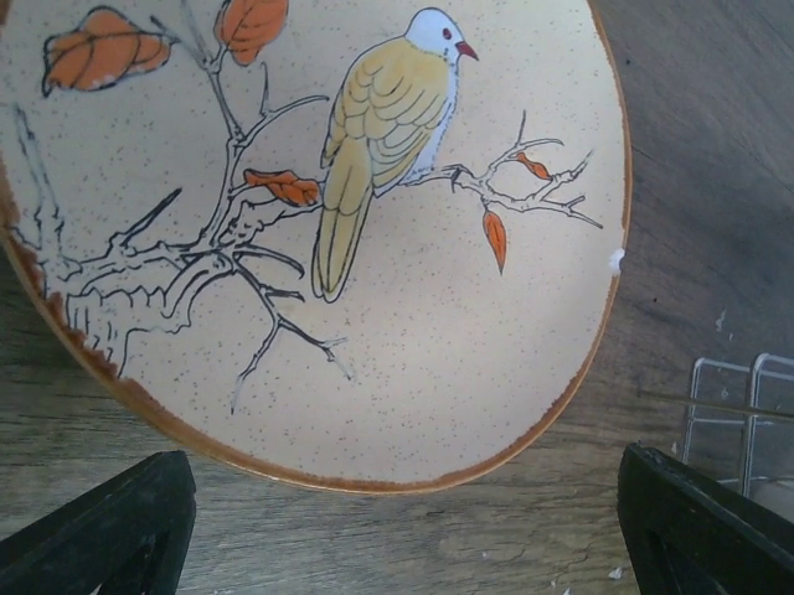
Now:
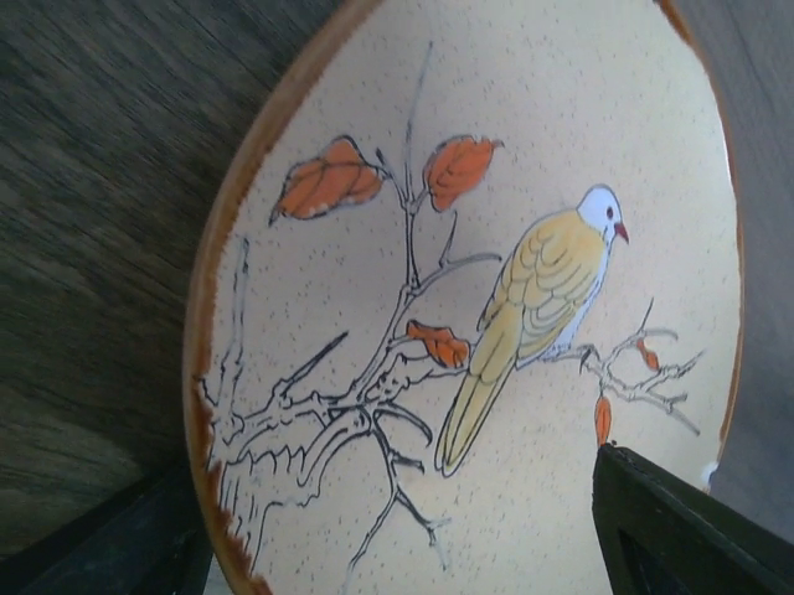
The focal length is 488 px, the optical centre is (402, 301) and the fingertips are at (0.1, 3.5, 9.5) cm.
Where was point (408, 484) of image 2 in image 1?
[290, 312]
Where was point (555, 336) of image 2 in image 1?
[412, 161]
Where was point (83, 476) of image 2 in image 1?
out of view
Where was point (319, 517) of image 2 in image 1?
[195, 342]
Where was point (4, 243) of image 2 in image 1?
out of view
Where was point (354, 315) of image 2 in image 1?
[183, 173]
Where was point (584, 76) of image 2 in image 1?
out of view
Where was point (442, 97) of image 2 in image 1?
out of view
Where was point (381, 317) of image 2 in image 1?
[213, 171]
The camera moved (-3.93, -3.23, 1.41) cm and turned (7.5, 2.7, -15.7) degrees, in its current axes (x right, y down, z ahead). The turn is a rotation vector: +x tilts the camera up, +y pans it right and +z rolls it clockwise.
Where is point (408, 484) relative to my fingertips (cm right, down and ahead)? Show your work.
In image 1: (290, 312)
Lens distortion: small
Corrected for the turn = (290, 312) rotated by (-7.5, -2.7, 15.7) degrees = (257, 341)
Disparity in x = 257 - 408 = -151 px
Pixels from centre = 257 - 402 = -145 px
Depth = (focal length × move right - pixels from centre × move ahead) / disparity = (488 × (-3.93) - (-145) × 1.41) / (-151) = (-1917.84 - (-204.45)) / (-151) = -1713.39 / (-151) = 11.3 cm
Right of the camera = (x - centre x) × depth / focal length = (408 - 402) × 11.3 / 488 = 0.1 cm
Down from the camera = (y - centre y) × depth / focal length = (484 - 301) × 11.3 / 488 = 4.2 cm
From the fingertips = (right, down, depth) - fingertips = (0.1, 4.2, 11.3) - (0.1, 3.5, 9.5) = (0.0, 0.7, 1.8) cm
Would closing now pinch that exact spot? maybe
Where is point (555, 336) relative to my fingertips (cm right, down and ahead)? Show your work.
In image 1: (412, 161)
Lens distortion: small
Corrected for the turn = (412, 161) rotated by (-7.5, -2.7, 15.7) degrees = (417, 232)
Disparity in x = 417 - 555 = -138 px
Pixels from centre = 417 - 402 = 15 px
Depth = (focal length × move right - pixels from centre × move ahead) / disparity = (488 × (-3.93) - 15 × 1.41) / (-138) = (-1917.84 - 21.15) / (-138) = -1938.99 / (-138) = 14.1 cm
Right of the camera = (x - centre x) × depth / focal length = (555 - 402) × 14.1 / 488 = 4.4 cm
Down from the camera = (y - centre y) × depth / focal length = (336 - 301) × 14.1 / 488 = 1.0 cm
From the fingertips = (right, down, depth) - fingertips = (4.4, 1.0, 14.1) - (0.1, 3.5, 9.5) = (4.3, -2.5, 4.6) cm
Would closing now pinch that exact spot? no
